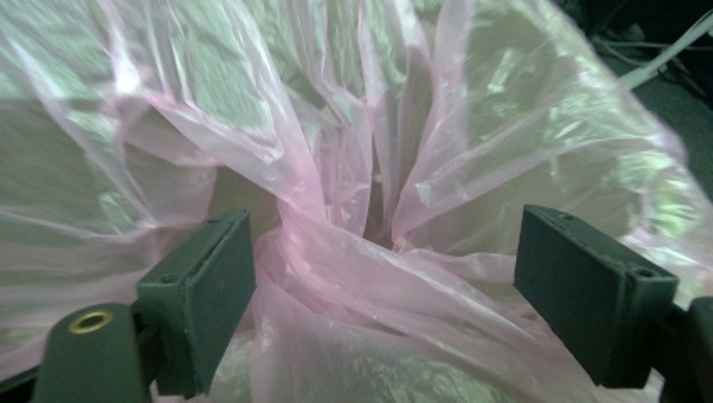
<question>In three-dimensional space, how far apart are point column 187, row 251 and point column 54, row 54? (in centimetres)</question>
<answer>6.4 cm</answer>
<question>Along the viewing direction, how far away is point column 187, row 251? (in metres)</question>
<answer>0.074 m</answer>
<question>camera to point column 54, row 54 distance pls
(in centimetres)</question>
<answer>9.0 cm</answer>
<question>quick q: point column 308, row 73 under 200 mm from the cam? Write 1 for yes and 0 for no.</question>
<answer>1</answer>
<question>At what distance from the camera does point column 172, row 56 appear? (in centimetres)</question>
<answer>10.3 cm</answer>
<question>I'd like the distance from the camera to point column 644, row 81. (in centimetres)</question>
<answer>151.5 cm</answer>
